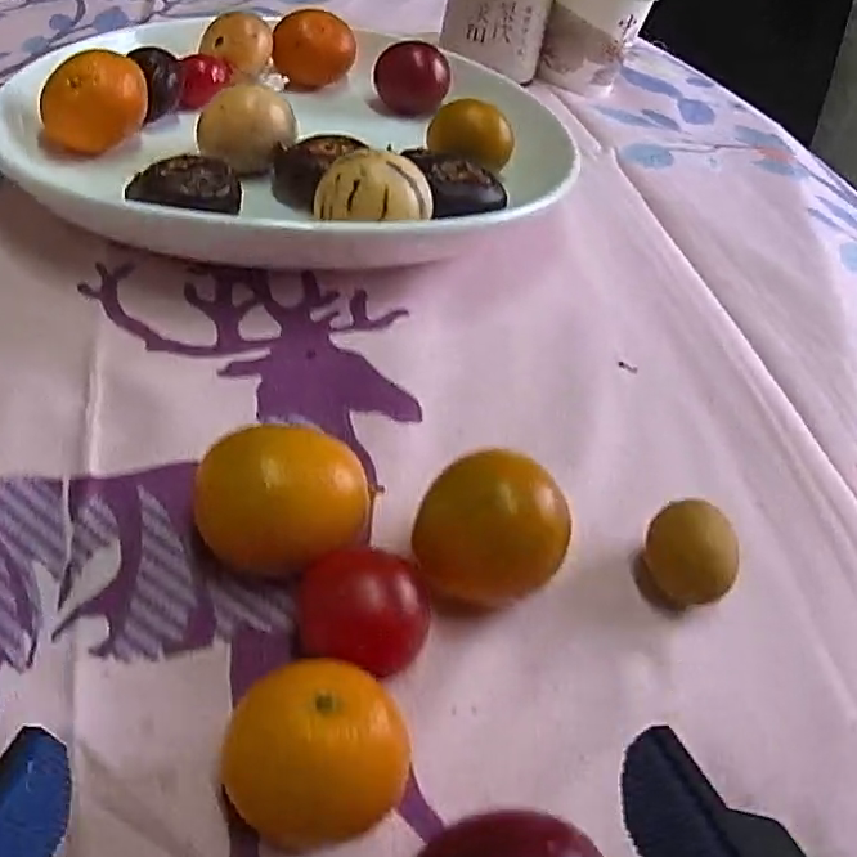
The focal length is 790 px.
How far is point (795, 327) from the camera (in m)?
0.299
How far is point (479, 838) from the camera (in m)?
0.129
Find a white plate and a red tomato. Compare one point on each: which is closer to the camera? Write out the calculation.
White plate: pixel (351, 97), depth ≈ 37.6 cm
Red tomato: pixel (366, 614), depth ≈ 16.7 cm
Comparison: 16.7 < 37.6
Closer: red tomato
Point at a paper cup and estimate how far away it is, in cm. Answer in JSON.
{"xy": [595, 22], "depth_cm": 40.3}
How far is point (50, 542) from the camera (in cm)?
19.2
